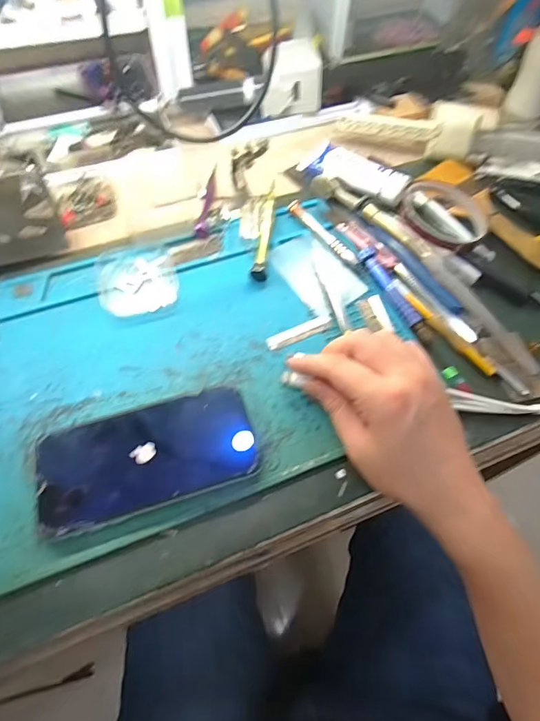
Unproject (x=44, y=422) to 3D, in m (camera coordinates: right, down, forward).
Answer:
(-0.164, 0.045, 0.317)

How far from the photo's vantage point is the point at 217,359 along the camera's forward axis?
34.8cm

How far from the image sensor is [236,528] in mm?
287

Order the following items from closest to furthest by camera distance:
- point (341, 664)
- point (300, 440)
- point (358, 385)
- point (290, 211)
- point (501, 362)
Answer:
point (358, 385), point (300, 440), point (501, 362), point (290, 211), point (341, 664)

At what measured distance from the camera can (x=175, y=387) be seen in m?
0.34

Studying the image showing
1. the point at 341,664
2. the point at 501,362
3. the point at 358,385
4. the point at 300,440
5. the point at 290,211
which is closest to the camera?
the point at 358,385

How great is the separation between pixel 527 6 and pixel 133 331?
537 millimetres

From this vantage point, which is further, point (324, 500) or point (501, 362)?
point (501, 362)

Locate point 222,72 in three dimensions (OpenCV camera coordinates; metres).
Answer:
(-0.056, -0.343, 0.520)

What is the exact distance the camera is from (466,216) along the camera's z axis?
42.6 centimetres

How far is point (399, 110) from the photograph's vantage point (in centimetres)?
52.5

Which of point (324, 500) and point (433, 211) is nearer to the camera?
point (324, 500)

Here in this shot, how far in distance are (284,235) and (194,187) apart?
12.6cm

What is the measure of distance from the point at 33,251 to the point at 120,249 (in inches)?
2.99

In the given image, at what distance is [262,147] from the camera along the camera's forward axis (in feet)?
1.61

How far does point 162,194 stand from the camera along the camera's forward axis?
1.483ft

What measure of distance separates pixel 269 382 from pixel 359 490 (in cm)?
10.3

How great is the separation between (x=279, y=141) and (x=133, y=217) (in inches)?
7.52

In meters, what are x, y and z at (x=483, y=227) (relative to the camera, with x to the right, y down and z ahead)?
(0.198, -0.124, 0.405)

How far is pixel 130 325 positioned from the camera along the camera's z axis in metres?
0.36

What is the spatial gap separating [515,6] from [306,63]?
238 mm

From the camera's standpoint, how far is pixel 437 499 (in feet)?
0.85
